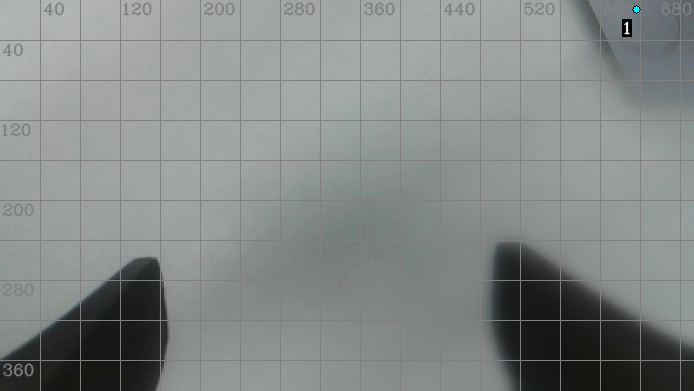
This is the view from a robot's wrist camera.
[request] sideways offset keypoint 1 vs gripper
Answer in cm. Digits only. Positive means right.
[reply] 13.1
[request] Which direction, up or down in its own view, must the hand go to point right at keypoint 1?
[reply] up
